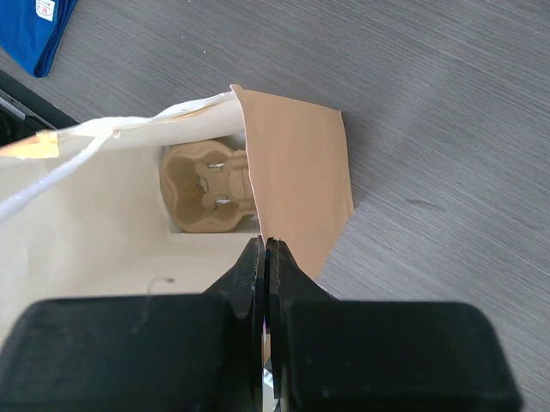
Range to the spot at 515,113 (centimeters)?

Around 31.6cm.

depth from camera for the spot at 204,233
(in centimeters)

Around 40.1cm.

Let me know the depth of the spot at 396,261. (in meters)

Around 0.379m.

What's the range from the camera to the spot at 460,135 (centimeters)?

Around 33.4cm.

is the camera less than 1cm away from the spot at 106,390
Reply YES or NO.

NO.

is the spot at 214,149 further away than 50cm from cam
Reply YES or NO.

NO.

